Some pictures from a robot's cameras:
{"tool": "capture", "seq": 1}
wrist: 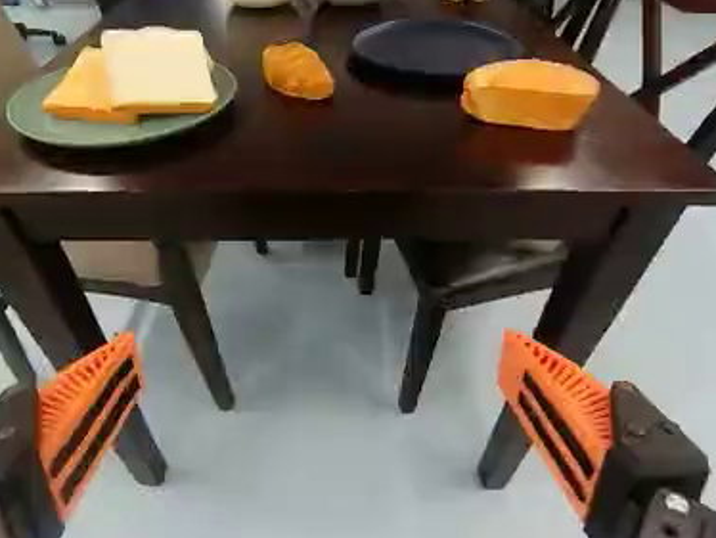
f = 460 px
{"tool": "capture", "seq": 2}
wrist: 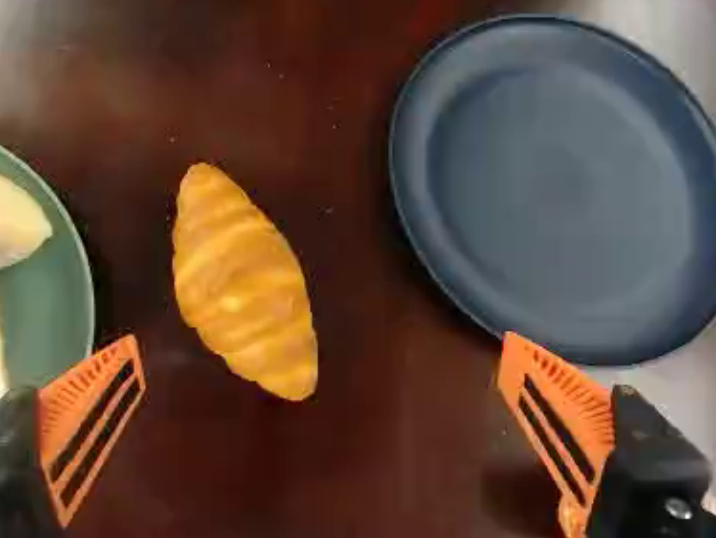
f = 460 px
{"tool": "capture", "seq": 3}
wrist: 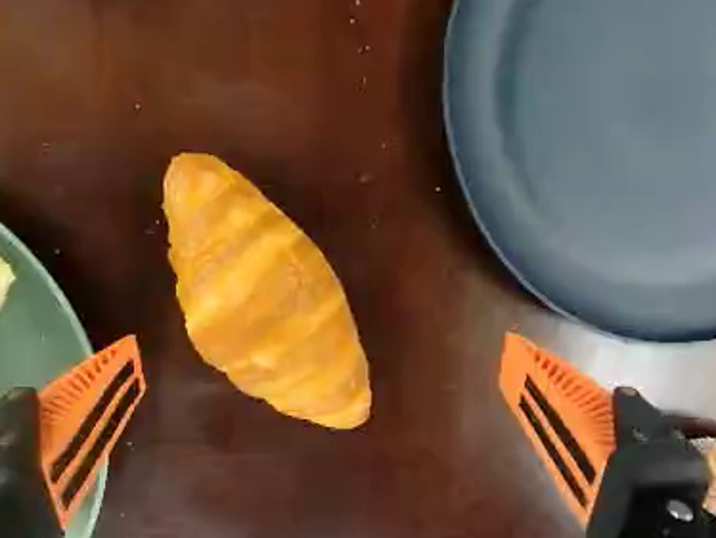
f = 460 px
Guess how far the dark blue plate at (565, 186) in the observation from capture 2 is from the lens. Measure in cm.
32.1
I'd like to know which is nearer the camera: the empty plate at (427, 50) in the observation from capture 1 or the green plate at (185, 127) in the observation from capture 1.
green plate
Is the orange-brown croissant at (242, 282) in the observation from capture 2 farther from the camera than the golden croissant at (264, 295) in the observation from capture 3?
Yes
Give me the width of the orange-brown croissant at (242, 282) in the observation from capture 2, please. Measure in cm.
6.6
